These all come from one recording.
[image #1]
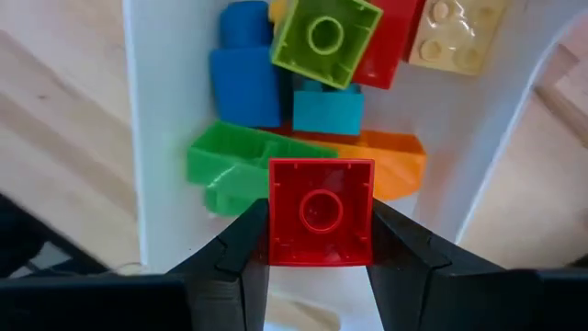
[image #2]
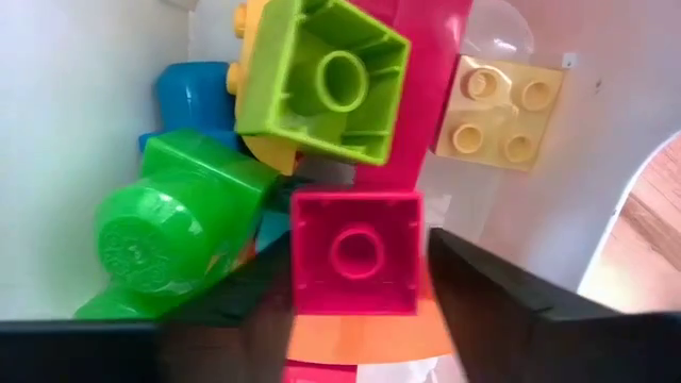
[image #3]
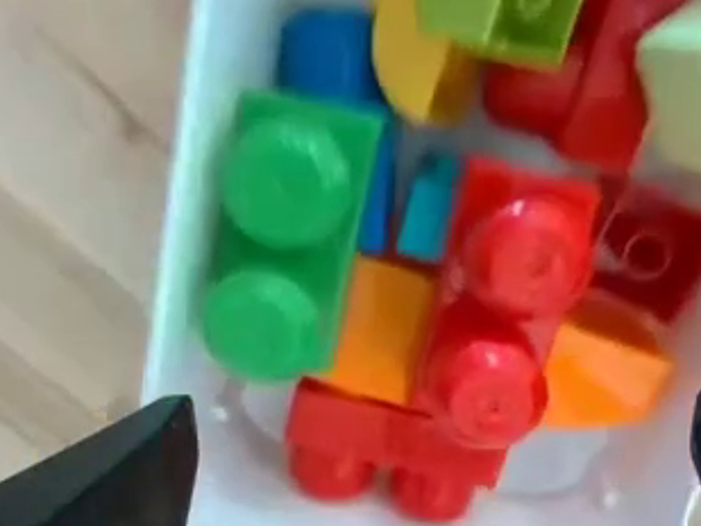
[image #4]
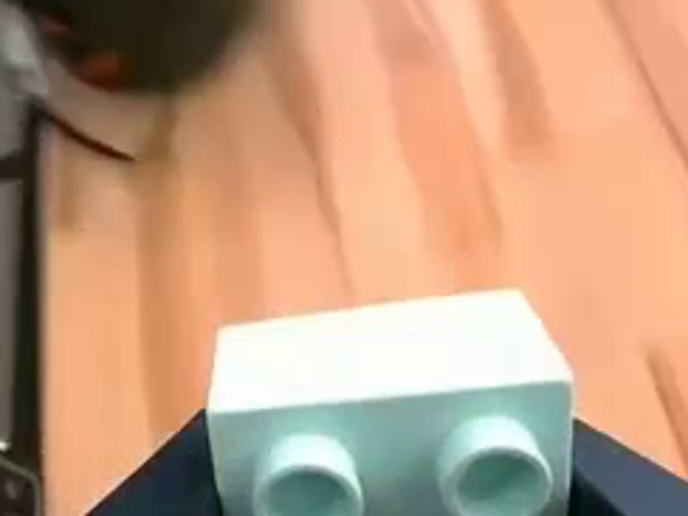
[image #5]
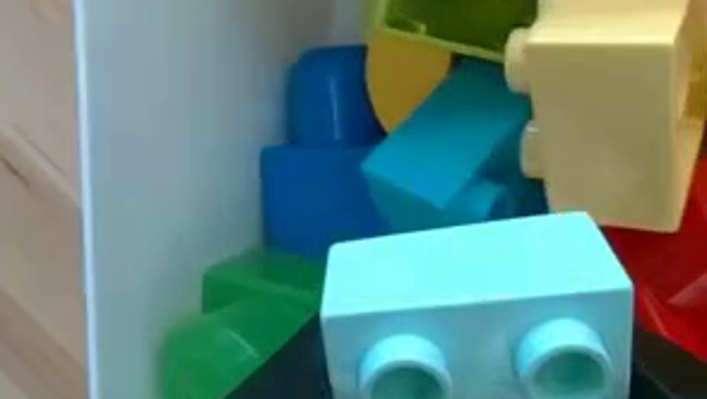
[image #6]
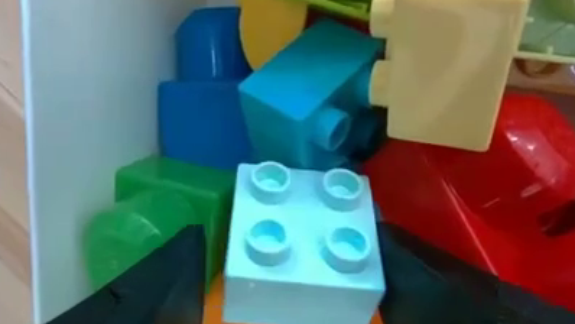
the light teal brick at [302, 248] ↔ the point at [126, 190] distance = 5.7 cm
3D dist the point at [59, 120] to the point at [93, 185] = 2.2 cm
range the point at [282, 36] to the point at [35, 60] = 5.8 cm
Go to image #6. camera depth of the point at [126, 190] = 12.6 cm
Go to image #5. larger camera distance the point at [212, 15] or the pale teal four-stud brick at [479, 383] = The point at [212, 15]
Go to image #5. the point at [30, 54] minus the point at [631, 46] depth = 13.9 cm
